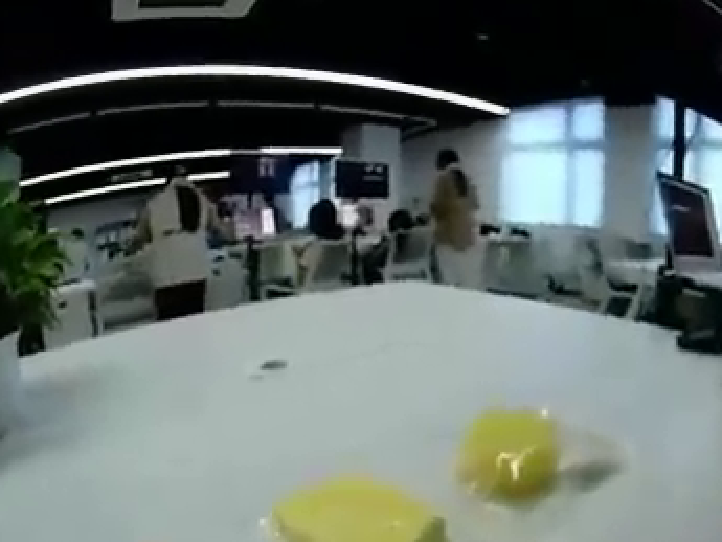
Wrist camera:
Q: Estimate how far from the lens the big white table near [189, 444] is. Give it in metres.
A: 0.413
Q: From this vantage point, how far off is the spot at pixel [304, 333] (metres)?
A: 0.829
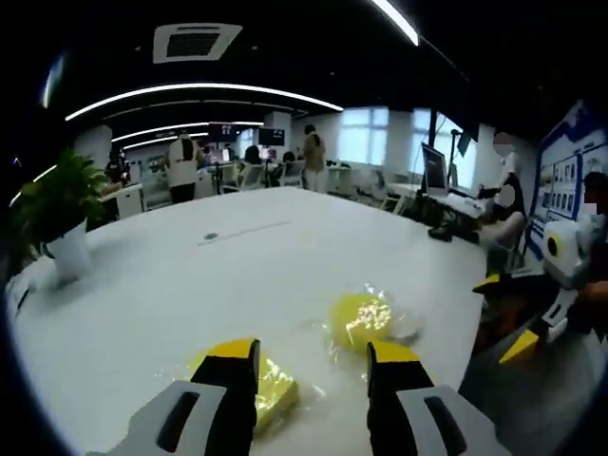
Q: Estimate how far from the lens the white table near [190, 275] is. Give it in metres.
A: 0.329
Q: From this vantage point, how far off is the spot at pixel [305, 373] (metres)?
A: 0.190
